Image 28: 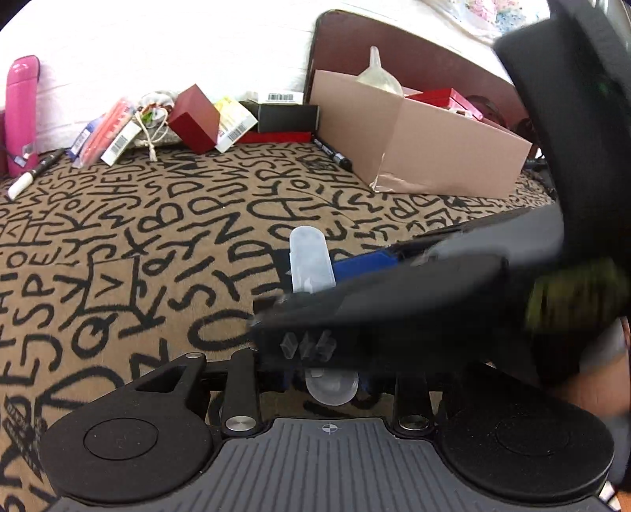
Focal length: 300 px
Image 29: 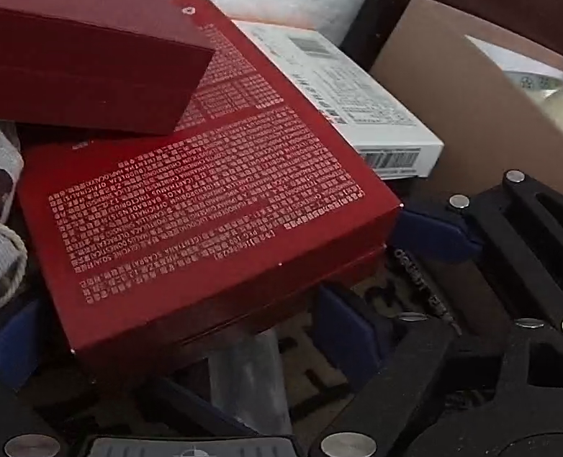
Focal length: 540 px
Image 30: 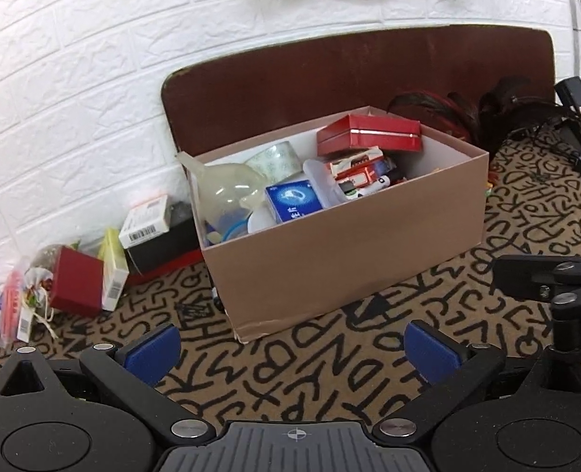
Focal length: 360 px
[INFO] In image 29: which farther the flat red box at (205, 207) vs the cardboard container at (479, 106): the cardboard container
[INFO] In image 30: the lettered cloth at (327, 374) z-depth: 29.2 centimeters
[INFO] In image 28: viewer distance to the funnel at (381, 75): 36.0 centimeters
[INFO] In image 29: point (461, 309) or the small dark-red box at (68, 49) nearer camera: the small dark-red box at (68, 49)
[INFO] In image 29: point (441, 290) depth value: 28.8 centimeters
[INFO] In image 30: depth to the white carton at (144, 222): 43.8 centimeters
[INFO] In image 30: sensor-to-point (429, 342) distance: 11.5 centimeters
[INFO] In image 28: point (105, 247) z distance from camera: 18.5 centimeters
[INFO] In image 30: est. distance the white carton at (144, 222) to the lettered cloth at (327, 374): 30.1 centimeters
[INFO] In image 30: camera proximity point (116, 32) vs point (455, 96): point (116, 32)
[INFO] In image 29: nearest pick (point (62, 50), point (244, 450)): point (244, 450)
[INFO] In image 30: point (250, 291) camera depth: 30.9 centimeters
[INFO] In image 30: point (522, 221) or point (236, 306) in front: point (236, 306)
